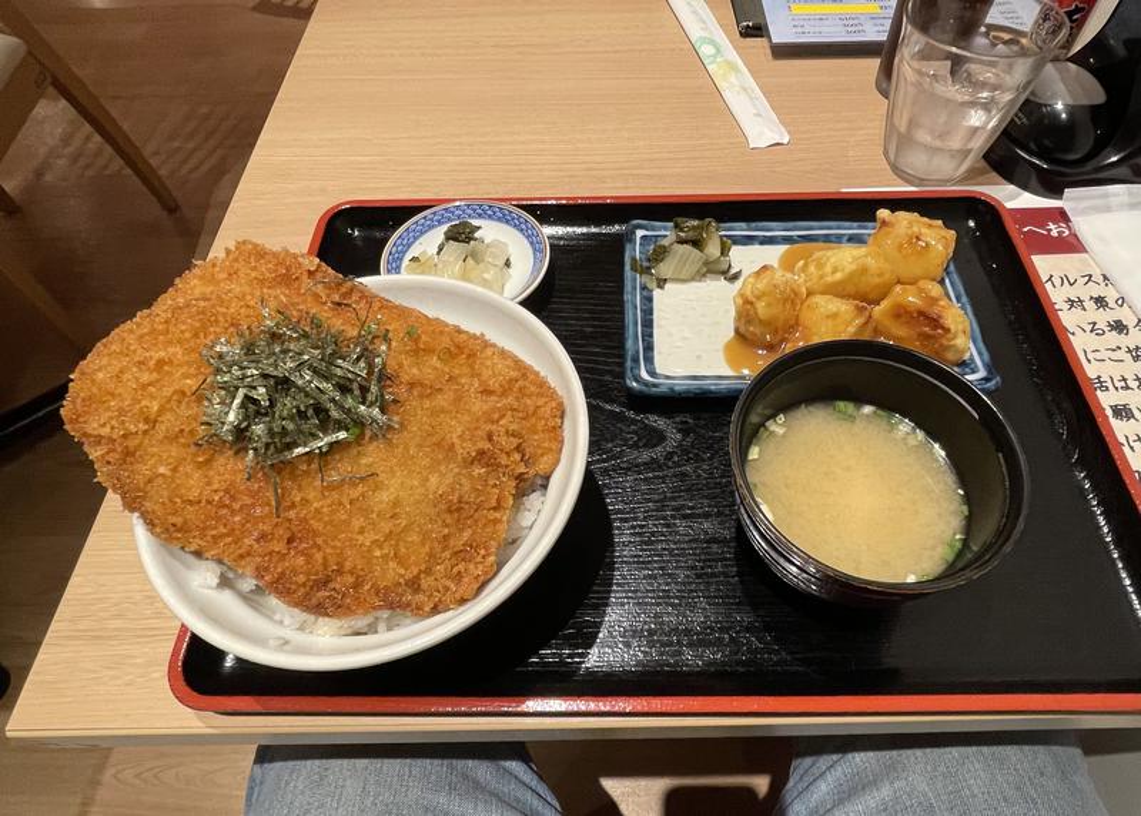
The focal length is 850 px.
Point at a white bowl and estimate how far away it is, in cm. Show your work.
Location: (408, 639)
Edges: (233, 652), (566, 357)
Apparent size = √((566 - 233)² + (652 - 357)²) = 445 px
True size ≈ 16.0 cm
Depth = focal length × true size / apparent size = 850 × 16.0 / 445 = 30.6 cm
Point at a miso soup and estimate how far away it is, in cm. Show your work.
Location: (860, 490)
Edges: (758, 435), (960, 544)
Apparent size = √((960 - 758)² + (544 - 435)²) = 230 px
True size ≈ 8.9 cm
Depth = focal length × true size / apparent size = 850 × 8.9 / 230 = 32.9 cm
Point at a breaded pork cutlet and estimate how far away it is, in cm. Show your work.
Location: (315, 521)
Edges: (72, 384), (546, 474)
Apparent size = √((546 - 72)² + (474 - 384)²) = 482 px
True size ≈ 17.6 cm
Depth = focal length × true size / apparent size = 850 × 17.6 / 482 = 31.0 cm
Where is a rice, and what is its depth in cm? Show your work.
Location: (361, 622)
Edges: (198, 588), (538, 517)
Apparent size = √((538 - 198)² + (588 - 517)²) = 347 px
True size ≈ 12.9 cm
Depth = focal length × true size / apparent size = 850 × 12.9 / 347 = 31.6 cm
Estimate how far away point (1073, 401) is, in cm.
38.3
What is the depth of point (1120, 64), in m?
0.47
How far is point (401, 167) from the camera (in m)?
0.50
